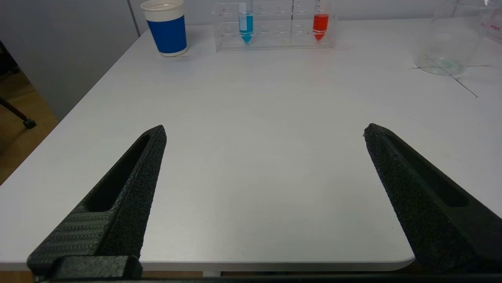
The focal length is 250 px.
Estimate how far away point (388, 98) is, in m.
0.373
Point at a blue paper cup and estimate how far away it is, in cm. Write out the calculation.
Pixel: (164, 12)
Endpoints: (150, 29), (185, 26)
Size in pixels = √((185 − 150)² + (29 − 26)²) = 35 px
True size ≈ 6.5 cm
Depth = focal length × true size ÷ size in pixels = 250 × 6.5 ÷ 35 = 46.4 cm
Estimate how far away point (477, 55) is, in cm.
46.5
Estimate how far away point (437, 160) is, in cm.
28.1
